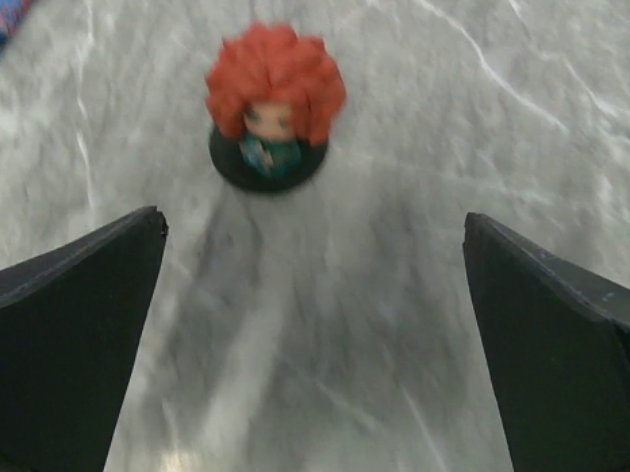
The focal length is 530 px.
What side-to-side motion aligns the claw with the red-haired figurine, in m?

Left: 0.012 m.

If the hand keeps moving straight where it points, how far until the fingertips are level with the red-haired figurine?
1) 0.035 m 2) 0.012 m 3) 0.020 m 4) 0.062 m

1

